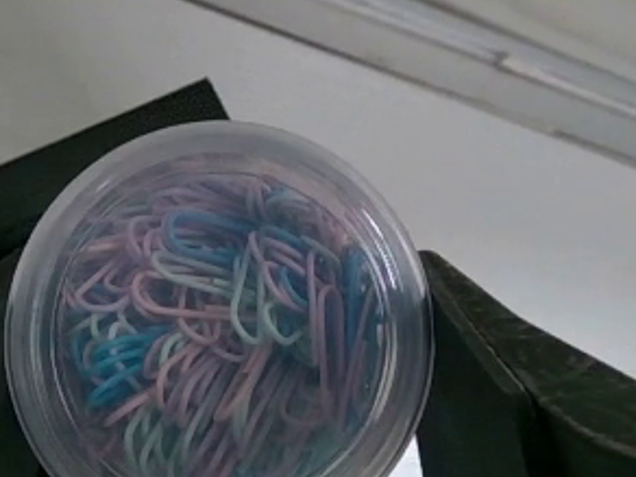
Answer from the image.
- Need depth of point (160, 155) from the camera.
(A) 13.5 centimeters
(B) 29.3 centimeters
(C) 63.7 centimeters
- (A)
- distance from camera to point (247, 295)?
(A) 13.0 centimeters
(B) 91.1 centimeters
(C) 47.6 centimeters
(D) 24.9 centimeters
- (A)
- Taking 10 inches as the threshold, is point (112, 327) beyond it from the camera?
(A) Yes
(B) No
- (B)
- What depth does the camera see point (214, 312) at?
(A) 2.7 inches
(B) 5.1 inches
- (B)
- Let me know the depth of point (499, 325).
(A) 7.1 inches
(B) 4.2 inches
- (B)
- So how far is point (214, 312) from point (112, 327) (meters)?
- 0.015 meters
